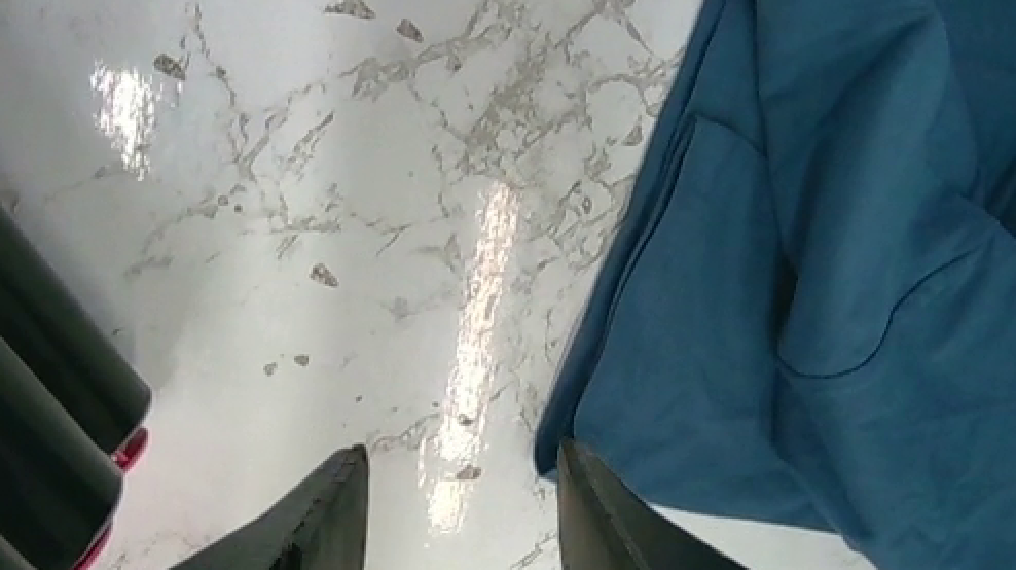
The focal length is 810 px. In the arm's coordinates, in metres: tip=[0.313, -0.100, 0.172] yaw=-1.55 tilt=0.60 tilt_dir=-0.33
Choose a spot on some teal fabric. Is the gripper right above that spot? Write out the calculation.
Teal fabric: at (848, 330)
Spot straight below the gripper: (364, 281)
Offset right in the image ≈ 0.176 m
Offset up in the image ≈ -0.020 m
Image right, in the arm's axes = (cos(yaw), sin(yaw)) = (cos(-1.55), sin(-1.55)) = (0.021, -1.000)
Image up, in the arm's axes = (-sin(yaw), cos(yaw)) = (1.000, 0.021)
Move = offset right × image right + offset up × image up = 0.176 × (0.021, -1.000) + (-0.020) × (1.000, 0.021) = (-0.016, -0.176) m
Goal = tip + move = (0.313, -0.100) + (-0.016, -0.176) = (0.297, -0.276) m
Distance to move = √((-0.016)² + (-0.176)²) = 0.177 m
Lined up (within 0.02 m)? 0.177 ≥ 0.02, so no
